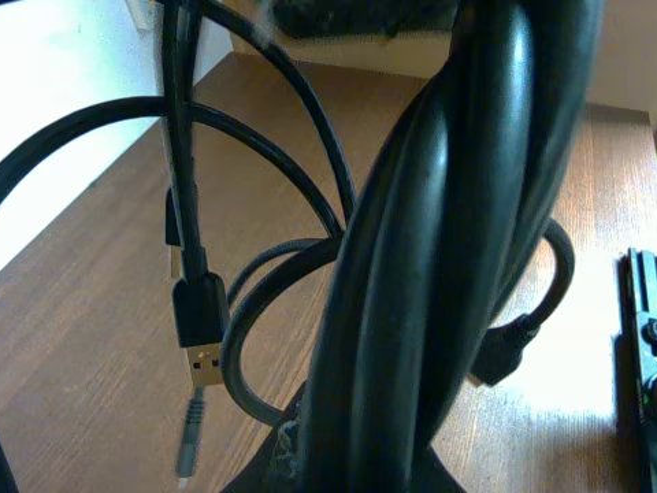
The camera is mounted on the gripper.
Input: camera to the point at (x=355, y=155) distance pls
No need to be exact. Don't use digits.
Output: Sixty-nine centimetres.
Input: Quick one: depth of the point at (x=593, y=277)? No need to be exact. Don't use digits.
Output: Fifty-one centimetres.
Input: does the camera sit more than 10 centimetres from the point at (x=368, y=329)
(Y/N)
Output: N.
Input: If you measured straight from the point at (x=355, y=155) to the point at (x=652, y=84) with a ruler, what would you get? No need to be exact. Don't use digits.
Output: Fifty centimetres.
